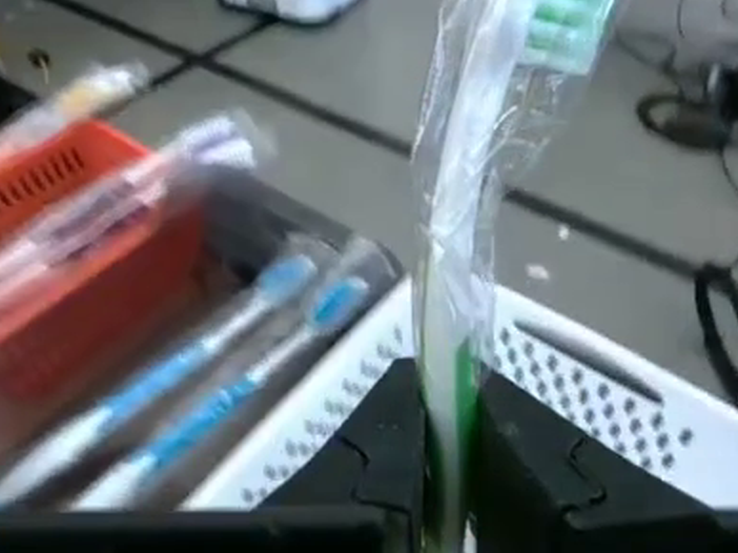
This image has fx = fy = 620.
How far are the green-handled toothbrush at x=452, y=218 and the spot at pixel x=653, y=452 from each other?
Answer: ~19.8 cm
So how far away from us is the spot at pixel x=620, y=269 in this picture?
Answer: The camera is 154.0 cm from the spot at pixel x=620, y=269.
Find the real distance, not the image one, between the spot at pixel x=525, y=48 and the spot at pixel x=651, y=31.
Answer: My estimate is 276.4 cm.
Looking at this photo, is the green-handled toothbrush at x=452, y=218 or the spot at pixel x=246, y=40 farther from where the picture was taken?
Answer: The spot at pixel x=246, y=40 sits farther back.
